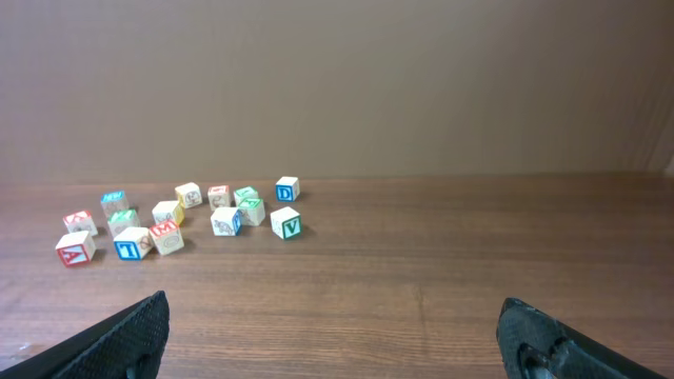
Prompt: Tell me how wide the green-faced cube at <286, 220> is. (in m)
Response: 0.040

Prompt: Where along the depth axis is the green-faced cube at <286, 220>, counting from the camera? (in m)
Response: 0.452

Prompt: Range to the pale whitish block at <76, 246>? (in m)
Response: 0.418

